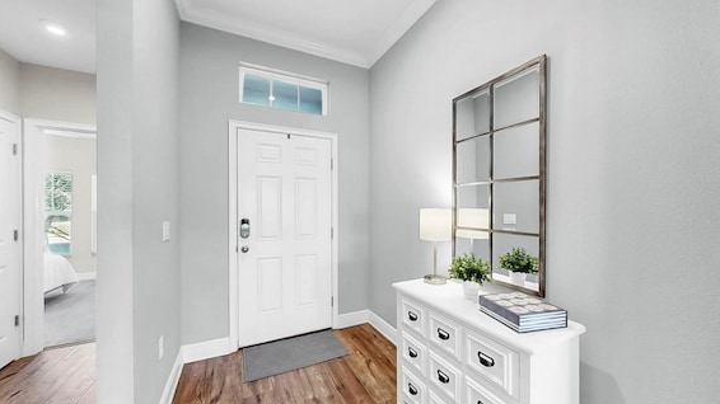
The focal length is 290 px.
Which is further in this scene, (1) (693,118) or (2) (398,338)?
(2) (398,338)

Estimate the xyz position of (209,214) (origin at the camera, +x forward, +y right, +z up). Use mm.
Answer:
(2516, -1290, -106)

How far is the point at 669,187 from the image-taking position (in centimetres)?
101

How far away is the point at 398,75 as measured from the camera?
8.84 ft

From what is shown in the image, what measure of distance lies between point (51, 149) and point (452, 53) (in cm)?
645

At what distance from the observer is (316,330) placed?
2.91 metres

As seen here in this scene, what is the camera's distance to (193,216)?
2461 mm

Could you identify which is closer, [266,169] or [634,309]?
[634,309]

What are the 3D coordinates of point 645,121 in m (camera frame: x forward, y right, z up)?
(1.08, 1.07, 0.30)

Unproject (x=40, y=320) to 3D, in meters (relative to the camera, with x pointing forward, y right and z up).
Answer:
(2.58, -2.81, -1.05)

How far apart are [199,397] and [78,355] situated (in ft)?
4.97

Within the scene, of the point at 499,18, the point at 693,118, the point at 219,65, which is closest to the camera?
the point at 693,118

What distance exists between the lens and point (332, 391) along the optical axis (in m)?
1.98

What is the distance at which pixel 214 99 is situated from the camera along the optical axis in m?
2.55

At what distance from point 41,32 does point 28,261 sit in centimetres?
187

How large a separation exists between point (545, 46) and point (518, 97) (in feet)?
0.81

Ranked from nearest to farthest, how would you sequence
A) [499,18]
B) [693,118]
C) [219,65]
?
[693,118] < [499,18] < [219,65]

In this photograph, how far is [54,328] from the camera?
3072 mm

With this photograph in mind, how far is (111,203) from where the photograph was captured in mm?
1239

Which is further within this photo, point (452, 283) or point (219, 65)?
point (219, 65)

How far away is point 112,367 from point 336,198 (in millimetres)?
2100

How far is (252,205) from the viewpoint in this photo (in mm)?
2688

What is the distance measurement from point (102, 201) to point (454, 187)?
1901mm
